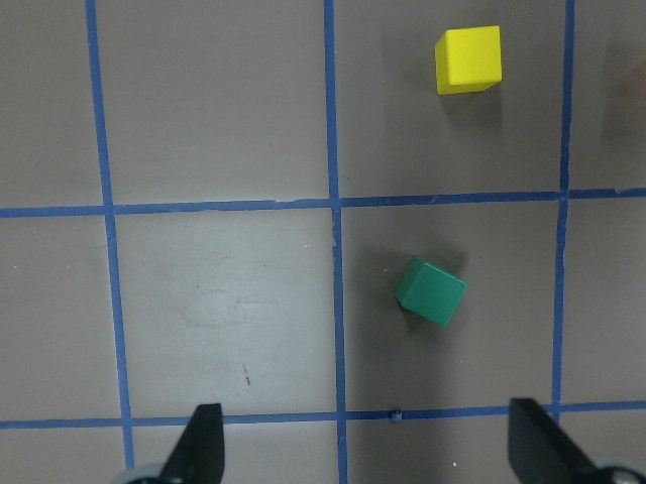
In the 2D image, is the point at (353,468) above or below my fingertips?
below
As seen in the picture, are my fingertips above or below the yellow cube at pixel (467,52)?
below
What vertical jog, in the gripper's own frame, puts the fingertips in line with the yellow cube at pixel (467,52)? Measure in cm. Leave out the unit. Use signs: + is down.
-20.1
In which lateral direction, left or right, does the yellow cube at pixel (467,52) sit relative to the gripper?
right
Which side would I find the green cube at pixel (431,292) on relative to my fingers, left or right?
right
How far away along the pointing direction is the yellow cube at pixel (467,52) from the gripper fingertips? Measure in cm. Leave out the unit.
29.4
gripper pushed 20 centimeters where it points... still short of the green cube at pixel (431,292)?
yes
